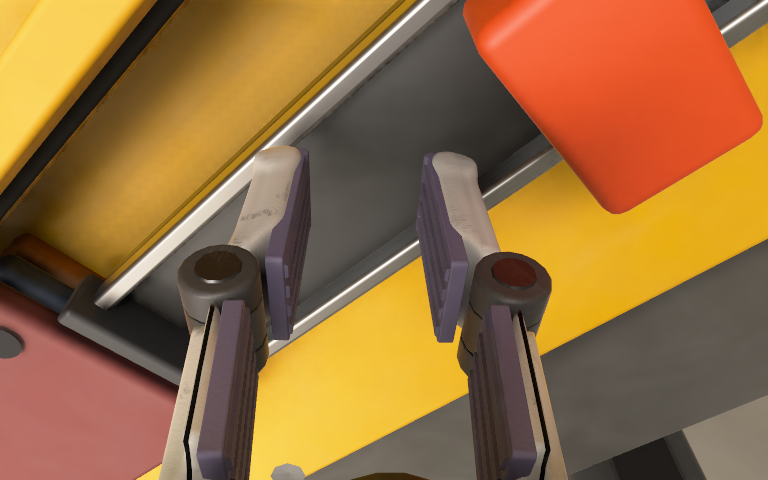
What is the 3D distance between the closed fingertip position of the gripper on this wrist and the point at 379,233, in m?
0.045

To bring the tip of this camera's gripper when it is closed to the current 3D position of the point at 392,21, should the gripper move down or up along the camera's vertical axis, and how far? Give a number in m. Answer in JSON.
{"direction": "up", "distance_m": 0.048}

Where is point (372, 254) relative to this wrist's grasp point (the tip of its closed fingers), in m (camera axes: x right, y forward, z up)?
(0.001, 0.048, -0.009)

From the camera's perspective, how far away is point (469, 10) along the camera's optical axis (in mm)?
109

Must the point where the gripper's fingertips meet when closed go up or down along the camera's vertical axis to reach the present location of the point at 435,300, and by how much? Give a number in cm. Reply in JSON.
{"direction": "down", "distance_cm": 1.8}

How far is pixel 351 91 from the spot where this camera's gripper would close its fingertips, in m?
0.034

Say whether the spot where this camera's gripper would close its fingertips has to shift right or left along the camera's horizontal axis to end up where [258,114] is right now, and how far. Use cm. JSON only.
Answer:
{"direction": "left", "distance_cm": 3.4}

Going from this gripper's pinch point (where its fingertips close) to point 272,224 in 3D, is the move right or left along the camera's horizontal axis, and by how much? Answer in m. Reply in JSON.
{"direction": "left", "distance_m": 0.018}

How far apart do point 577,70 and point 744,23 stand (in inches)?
2.46

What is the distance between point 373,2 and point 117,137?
0.090 m

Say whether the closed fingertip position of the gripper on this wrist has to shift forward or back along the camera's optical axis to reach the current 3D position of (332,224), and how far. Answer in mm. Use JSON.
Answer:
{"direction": "forward", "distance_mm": 42}

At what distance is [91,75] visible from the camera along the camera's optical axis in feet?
0.360

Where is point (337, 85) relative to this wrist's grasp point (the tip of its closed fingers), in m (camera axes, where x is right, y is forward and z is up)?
(-0.007, 0.002, 0.035)

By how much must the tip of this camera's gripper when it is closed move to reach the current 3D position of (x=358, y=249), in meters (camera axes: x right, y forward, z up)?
(-0.004, 0.049, -0.008)

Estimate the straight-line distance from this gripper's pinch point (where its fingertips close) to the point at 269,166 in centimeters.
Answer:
2.7

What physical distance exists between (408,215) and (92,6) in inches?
4.24

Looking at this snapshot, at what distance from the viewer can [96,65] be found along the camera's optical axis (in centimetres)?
10.2

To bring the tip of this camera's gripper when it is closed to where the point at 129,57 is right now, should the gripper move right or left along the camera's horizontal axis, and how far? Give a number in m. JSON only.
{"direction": "left", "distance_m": 0.051}

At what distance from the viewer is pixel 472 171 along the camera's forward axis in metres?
0.134

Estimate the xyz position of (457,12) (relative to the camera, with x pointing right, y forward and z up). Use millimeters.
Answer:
(18, 137, 57)
